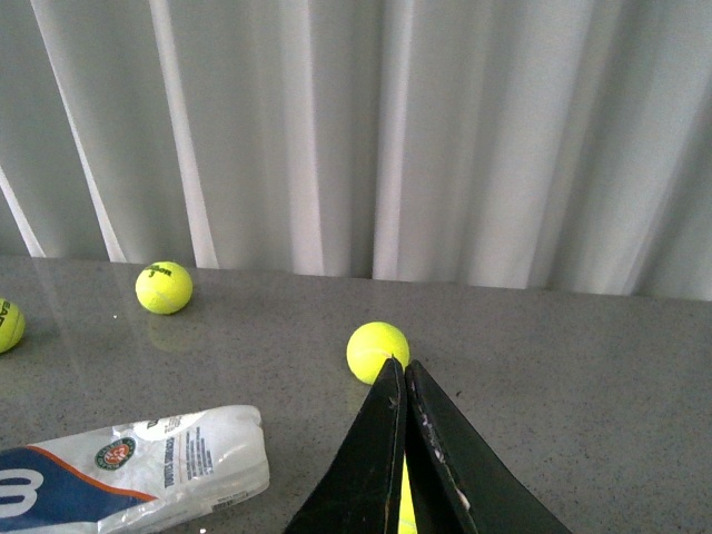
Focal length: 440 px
Which object has the greater depth, pixel (189, 466) or pixel (131, 137)? Return JSON.
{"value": "pixel (131, 137)"}
In three-dimensional space, how far apart are pixel (510, 382) and pixel (189, 466)? Report lengths in cm. Return JSON.
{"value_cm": 34.7}
Is pixel (381, 245) set back farther from the camera than pixel (510, 382)? Return JSON.
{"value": true}
ok so pixel (679, 346) and pixel (6, 417), which one is further away from the camera in this shot
Return JSON.
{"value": "pixel (679, 346)"}
How far does pixel (125, 318) sit from pixel (131, 137)? Report lengths in cm. Return JSON.
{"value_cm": 25.4}
What distance separates pixel (125, 318) from the camera? Report lengths in cm. Return JSON.
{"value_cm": 58.9}
